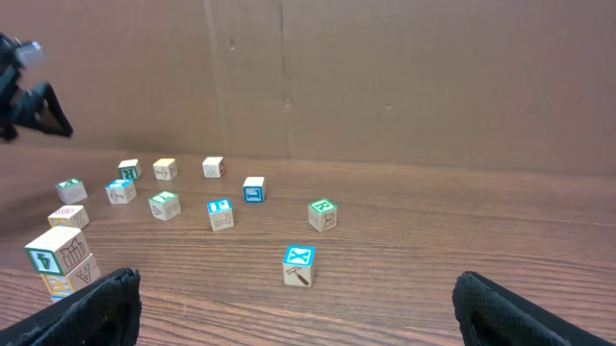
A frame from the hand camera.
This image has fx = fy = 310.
To drag a cursor across this photo from the blue-faced cube at [298, 268] to the green-faced cube at [166, 208], which way would you move the mouse, right or left?
A: left
B: right
A
Which sits closer to the frame's right border: the green-faced cube at [166, 208] or the blue-faced cube at [298, 268]?
A: the blue-faced cube
B: the green-faced cube
A
Viewed upside down, would the green-faced cube at [166, 208] look lower in the photo than the blue-faced cube at [298, 268]?
A: yes
B: no
A
